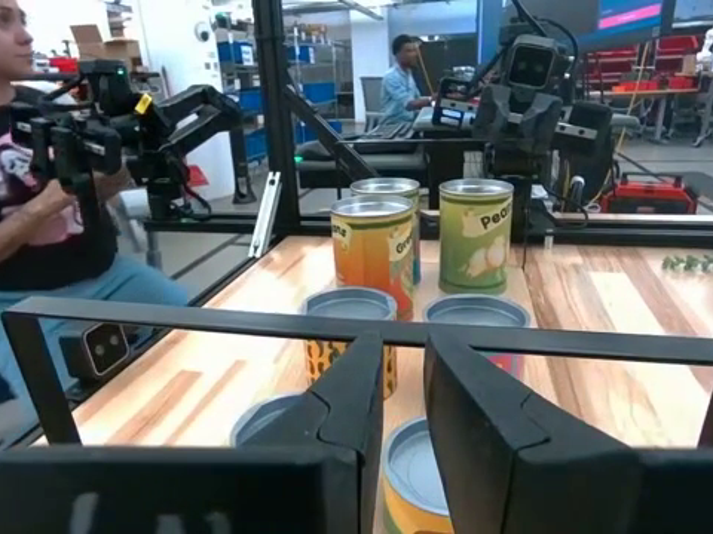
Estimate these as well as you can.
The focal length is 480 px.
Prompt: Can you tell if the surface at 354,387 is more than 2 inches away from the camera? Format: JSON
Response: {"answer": true}

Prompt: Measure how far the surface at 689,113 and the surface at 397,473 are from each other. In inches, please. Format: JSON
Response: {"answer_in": 225.9}

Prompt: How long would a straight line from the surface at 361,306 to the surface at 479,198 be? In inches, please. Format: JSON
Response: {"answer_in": 6.8}

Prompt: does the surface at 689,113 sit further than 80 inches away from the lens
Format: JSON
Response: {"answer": true}

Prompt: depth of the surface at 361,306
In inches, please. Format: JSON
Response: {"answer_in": 12.9}

